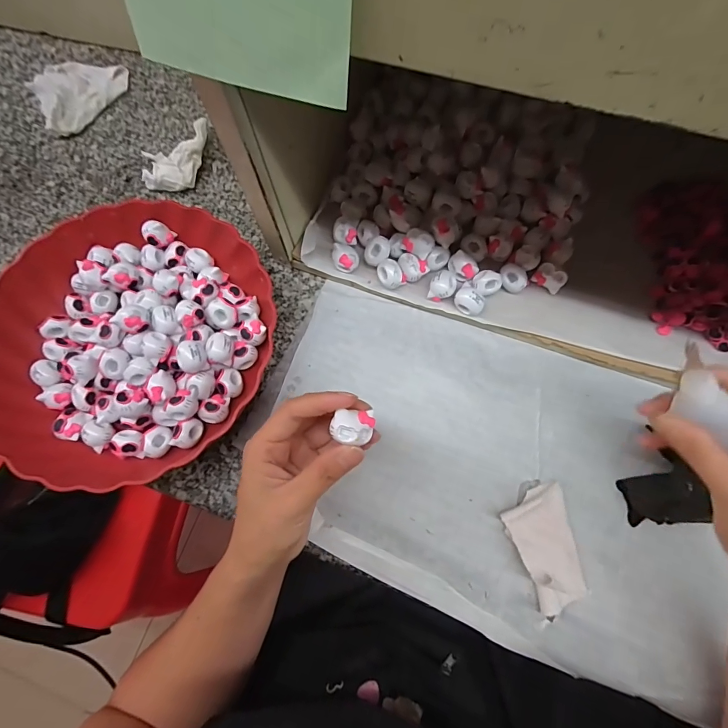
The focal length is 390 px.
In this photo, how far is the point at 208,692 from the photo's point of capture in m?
0.269

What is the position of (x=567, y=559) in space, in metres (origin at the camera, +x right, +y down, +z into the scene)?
(0.151, 0.145, 0.286)

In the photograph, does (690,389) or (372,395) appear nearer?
(690,389)

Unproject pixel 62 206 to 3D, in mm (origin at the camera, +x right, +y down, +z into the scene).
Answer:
(-332, -174, 426)

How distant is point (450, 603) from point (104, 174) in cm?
55.0

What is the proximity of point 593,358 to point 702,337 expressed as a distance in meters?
0.094

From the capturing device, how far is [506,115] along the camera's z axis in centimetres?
36.1

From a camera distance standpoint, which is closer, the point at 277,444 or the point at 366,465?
the point at 277,444

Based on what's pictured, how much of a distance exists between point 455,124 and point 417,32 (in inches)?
9.36

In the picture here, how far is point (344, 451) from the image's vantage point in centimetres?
22.3

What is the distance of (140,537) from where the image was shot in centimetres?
56.0

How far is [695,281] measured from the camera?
1.076 feet

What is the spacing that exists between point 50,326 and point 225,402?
18.4 centimetres

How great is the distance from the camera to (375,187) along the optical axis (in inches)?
14.44

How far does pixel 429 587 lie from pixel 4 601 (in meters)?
0.634

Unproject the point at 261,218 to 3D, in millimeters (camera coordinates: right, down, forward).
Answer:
(-80, -115, 304)

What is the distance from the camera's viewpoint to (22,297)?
34.0 cm

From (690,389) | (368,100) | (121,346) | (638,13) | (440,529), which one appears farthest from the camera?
(368,100)

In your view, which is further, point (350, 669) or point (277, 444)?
point (350, 669)

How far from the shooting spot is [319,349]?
0.346 metres

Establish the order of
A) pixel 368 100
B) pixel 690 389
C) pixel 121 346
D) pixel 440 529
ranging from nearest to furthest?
pixel 690 389 → pixel 440 529 → pixel 121 346 → pixel 368 100

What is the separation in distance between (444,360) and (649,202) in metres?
0.250

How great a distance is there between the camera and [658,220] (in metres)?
0.356
